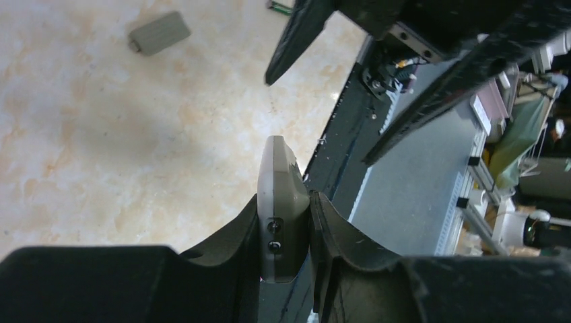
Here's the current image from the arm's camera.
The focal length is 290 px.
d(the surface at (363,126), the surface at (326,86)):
9.8 centimeters
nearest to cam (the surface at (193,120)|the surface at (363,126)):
The surface at (193,120)
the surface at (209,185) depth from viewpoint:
31.7 centimeters
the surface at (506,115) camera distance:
79.6 centimeters
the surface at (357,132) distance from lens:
47.1 centimeters
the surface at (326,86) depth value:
42.5 centimeters
